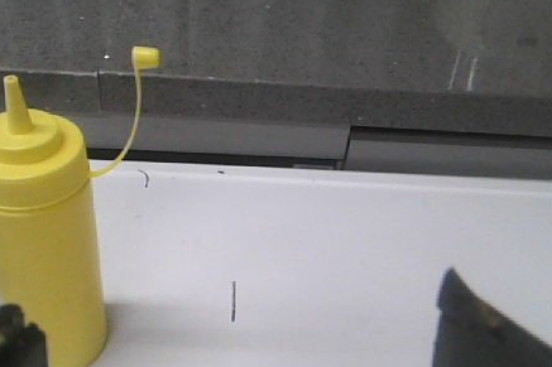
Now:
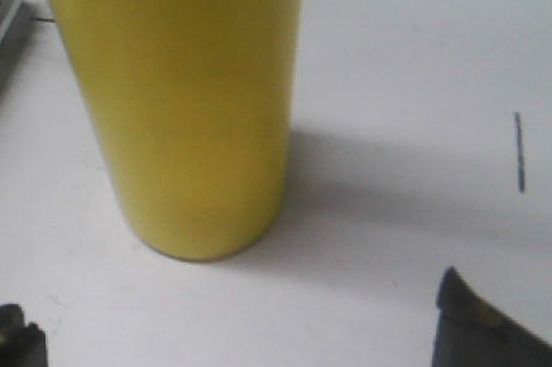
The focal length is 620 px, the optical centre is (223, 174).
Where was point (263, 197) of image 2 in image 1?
[90, 335]
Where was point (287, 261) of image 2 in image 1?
out of view
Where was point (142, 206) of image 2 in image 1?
hidden
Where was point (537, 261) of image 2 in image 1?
[238, 355]
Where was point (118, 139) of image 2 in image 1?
hidden
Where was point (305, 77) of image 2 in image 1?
[120, 274]
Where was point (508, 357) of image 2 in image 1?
on the gripper
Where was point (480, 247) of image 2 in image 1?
[210, 352]
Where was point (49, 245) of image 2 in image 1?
out of view
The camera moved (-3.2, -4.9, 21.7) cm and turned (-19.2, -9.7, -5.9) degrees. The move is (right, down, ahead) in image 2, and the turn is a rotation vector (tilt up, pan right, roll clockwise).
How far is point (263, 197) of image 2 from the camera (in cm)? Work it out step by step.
Match in image 1: (90, 335)
Lens distortion: small
Without the rotation = (90, 335) rotated by (19.2, 9.7, 5.9) degrees = (195, 114)
Parallax in y = 114 - 197 = -83 px
Pixels from centre = 114 - 174 = -60 px
Depth = (focal length * move down - pixels from centre * move ahead) / parallax = (620 * (-4.9) - (-60) * 21.7) / (-83) = (-3038 - (-1302)) / (-83) = -1736 / (-83) = 20.9 cm
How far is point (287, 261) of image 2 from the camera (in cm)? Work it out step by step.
Match in image 1: out of view, so can't triangulate
Depth by eye ≈ 22.2 cm
